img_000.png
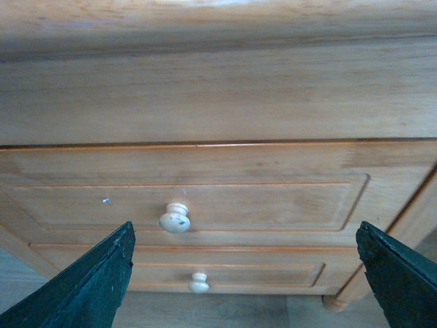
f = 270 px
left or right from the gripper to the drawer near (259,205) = right
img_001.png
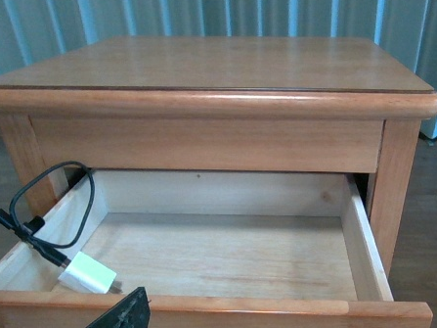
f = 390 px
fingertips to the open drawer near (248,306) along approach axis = 118 mm
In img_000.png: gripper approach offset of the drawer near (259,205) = 99 mm
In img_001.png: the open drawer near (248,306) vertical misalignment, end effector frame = down by 118 mm
